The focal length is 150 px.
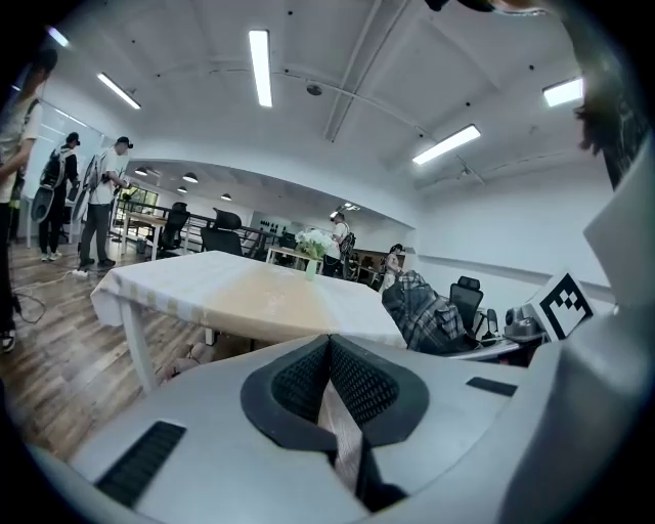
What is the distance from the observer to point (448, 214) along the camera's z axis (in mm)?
3103

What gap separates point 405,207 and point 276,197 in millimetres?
4162

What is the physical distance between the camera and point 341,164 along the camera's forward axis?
10.812ft

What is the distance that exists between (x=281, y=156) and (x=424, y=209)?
3944 millimetres

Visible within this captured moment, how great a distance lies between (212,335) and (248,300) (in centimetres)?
103.3

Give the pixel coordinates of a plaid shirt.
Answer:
(421, 313)

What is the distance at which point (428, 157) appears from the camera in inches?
82.96

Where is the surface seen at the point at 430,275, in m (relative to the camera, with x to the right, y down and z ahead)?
(2.507, 0.372, 3.411)

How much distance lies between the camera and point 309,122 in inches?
111.14

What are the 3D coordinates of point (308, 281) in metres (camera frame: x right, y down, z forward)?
(-0.118, 0.127, 0.913)

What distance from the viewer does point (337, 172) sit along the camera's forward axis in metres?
3.30

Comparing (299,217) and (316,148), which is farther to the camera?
(299,217)

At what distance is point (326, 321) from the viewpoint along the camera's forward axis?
0.46 metres

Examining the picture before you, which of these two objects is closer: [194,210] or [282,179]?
[282,179]

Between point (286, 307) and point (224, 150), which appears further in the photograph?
point (224, 150)

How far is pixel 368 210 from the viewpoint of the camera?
366.0 centimetres

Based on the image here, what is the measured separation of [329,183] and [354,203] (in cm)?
74.1

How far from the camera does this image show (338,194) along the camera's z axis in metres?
3.36
